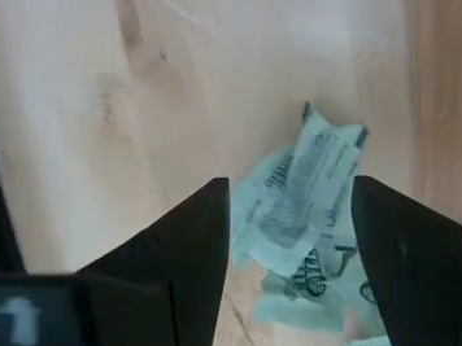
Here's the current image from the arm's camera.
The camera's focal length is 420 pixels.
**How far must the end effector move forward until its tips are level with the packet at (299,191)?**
22 mm.

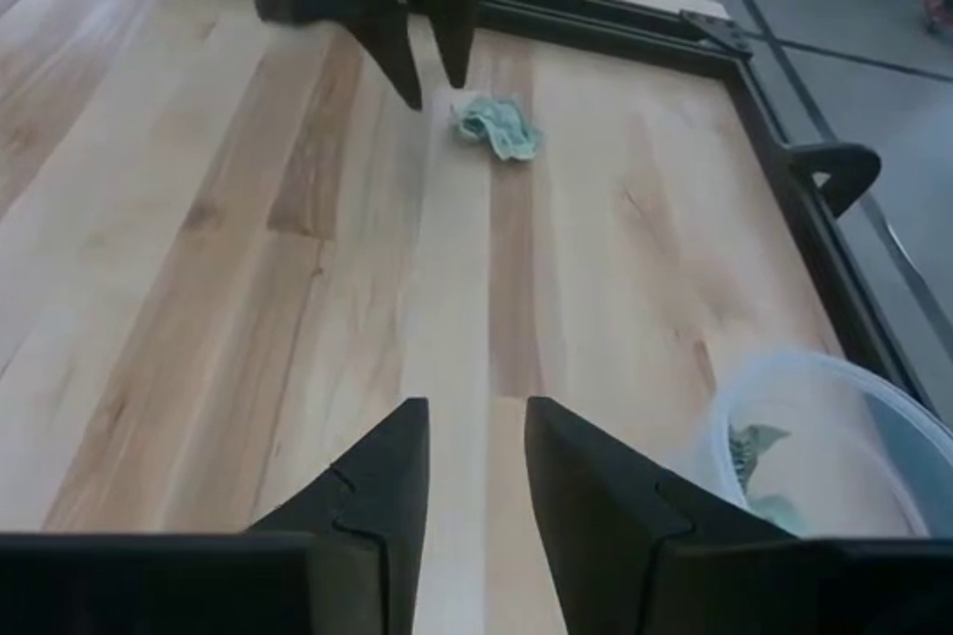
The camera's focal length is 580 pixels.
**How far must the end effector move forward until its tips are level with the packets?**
339 mm.

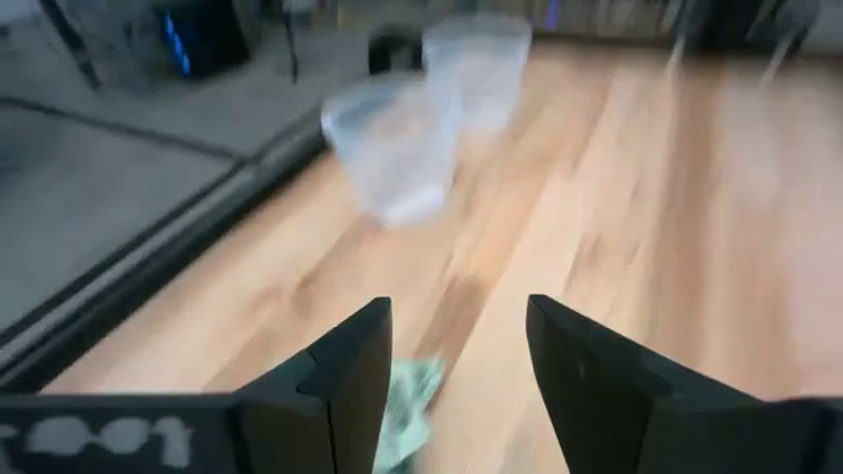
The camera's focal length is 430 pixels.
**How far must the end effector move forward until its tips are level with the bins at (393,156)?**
198 mm.

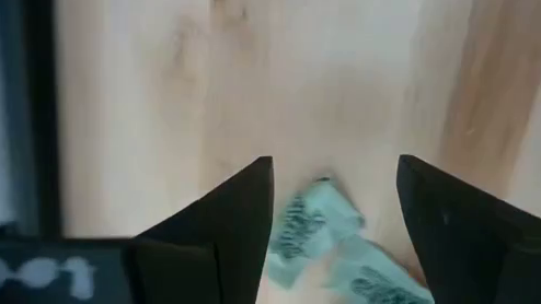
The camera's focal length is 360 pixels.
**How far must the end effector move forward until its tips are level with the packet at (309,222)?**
30 mm.

